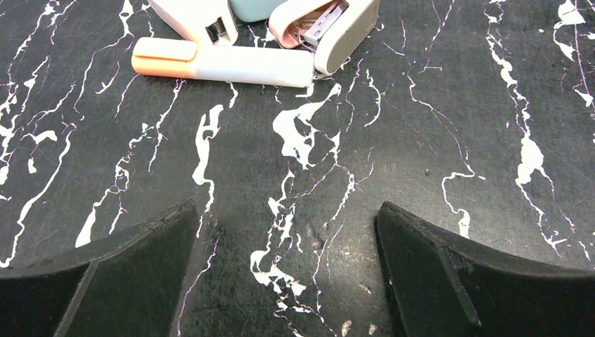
Swinging the camera right or left would put the highlighter at pixel <166, 57> farther from the centre of view. Which is it?
right
The highlighter at pixel <166, 57> lands on which side, left or right, if the image is flipped side-to-side?
right
